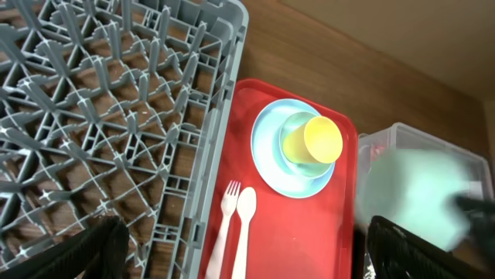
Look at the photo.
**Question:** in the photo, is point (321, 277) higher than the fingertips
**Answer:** No

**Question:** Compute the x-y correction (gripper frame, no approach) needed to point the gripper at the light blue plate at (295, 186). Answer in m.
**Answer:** Right by 0.085 m / down by 0.204 m

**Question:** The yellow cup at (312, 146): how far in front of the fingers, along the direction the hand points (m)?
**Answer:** 0.272 m

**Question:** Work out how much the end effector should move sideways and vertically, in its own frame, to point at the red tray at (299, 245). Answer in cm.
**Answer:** Right by 9.1 cm / down by 29.0 cm

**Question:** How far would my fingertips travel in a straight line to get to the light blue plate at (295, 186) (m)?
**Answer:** 0.374 m

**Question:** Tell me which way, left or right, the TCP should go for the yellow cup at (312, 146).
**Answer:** Right

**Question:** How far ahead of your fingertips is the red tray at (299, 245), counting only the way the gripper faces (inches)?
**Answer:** 9.7 in

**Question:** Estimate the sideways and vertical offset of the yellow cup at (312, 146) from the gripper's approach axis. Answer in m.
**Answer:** Right by 0.098 m / down by 0.106 m

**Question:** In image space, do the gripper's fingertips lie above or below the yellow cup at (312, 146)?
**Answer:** Below

